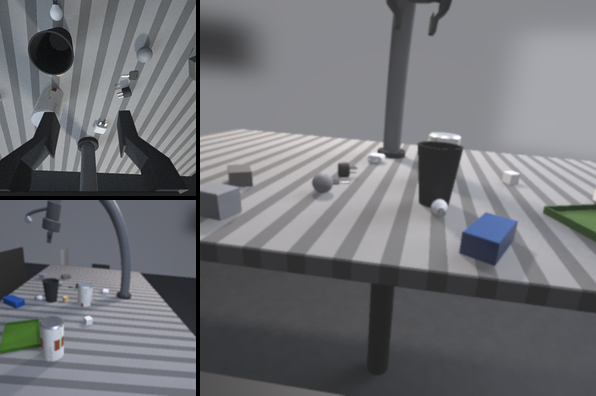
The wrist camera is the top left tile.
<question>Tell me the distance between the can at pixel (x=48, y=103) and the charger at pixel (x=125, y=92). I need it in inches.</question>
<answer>8.7in</answer>
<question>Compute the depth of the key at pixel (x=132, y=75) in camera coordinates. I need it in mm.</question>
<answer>415mm</answer>
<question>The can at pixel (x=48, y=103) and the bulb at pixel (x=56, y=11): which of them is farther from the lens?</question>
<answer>The can</answer>
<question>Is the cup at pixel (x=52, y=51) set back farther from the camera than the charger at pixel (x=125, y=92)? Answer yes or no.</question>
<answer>No</answer>
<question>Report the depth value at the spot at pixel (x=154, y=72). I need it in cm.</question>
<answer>41.8cm</answer>
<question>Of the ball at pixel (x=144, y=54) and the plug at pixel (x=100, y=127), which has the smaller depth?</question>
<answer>The ball</answer>
